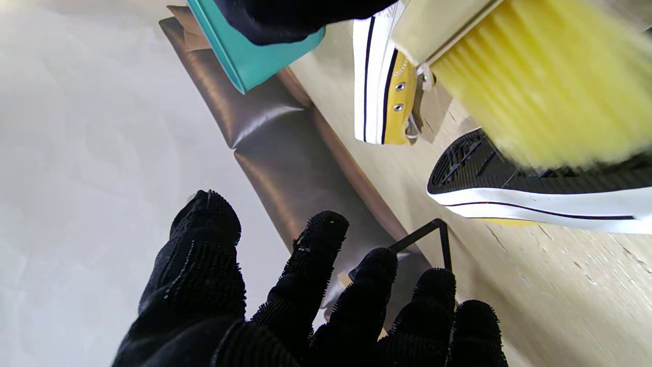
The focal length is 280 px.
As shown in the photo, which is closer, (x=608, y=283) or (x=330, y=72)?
(x=608, y=283)

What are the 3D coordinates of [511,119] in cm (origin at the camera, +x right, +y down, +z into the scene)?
(6.9, -2.7, 9.8)

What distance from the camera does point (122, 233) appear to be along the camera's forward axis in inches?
22.75

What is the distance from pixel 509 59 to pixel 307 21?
2.75 inches

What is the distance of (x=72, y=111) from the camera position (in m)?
0.650

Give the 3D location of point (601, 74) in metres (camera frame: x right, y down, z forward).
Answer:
(0.073, -0.031, 0.070)

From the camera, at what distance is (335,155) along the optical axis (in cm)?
63.8

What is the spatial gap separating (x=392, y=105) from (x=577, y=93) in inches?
7.57

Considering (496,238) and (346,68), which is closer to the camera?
(496,238)

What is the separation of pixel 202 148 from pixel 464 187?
2.007 ft

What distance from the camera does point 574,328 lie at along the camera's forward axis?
10.11 inches

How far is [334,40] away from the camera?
39.9 centimetres

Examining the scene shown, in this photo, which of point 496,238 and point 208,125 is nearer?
point 496,238

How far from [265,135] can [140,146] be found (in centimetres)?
28.8

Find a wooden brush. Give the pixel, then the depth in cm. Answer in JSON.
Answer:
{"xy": [550, 86], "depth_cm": 8.1}

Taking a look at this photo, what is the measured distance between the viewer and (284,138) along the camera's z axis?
66.1cm

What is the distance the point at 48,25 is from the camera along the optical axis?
705 mm

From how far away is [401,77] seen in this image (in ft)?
0.773
